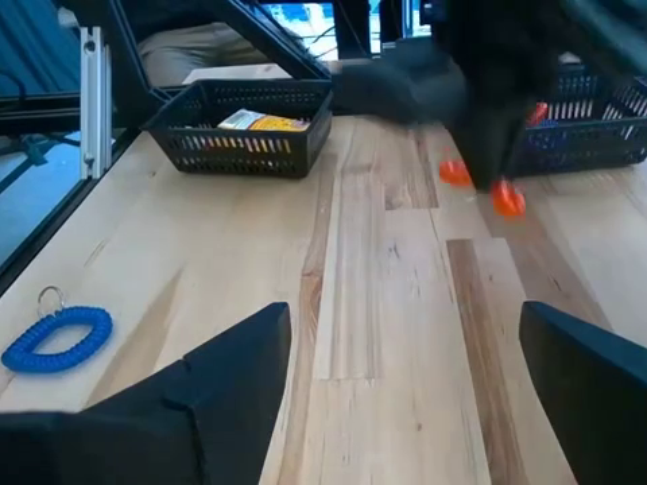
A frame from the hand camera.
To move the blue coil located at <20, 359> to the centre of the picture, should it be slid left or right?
right

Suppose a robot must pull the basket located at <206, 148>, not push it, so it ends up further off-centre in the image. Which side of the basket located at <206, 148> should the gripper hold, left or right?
left

